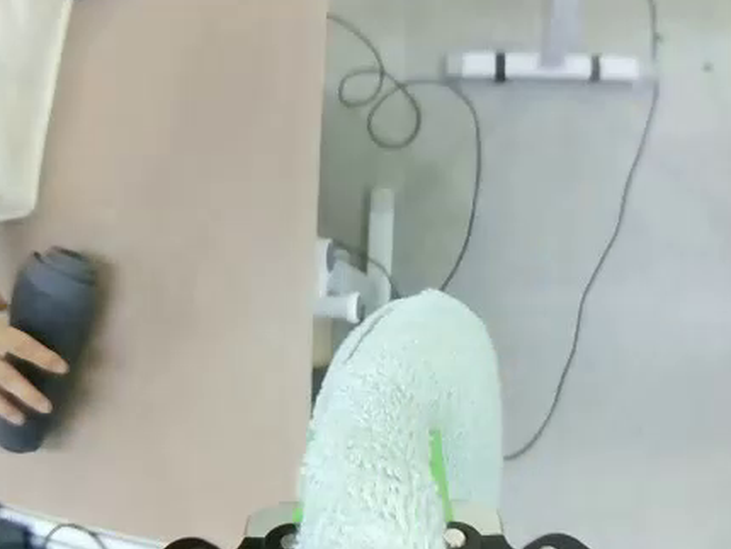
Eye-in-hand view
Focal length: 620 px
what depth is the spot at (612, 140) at The camera is 1.37 meters from the spot at (612, 140).
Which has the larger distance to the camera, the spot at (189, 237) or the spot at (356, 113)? Probably the spot at (356, 113).
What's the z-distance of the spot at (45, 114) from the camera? 0.61 meters, roughly.
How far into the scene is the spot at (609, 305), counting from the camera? 1.33 meters, roughly.
